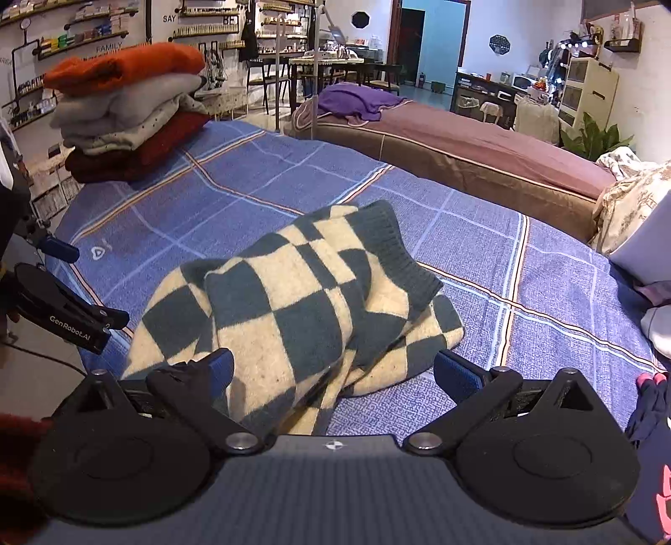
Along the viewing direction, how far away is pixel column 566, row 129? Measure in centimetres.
161.7 centimetres
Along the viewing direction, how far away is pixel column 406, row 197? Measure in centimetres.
55.7 centimetres
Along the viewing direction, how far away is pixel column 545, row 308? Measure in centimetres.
37.5 centimetres
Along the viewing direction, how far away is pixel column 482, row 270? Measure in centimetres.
42.5 centimetres
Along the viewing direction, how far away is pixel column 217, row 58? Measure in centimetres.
272.1 centimetres
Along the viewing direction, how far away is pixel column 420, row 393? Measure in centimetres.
28.2 centimetres
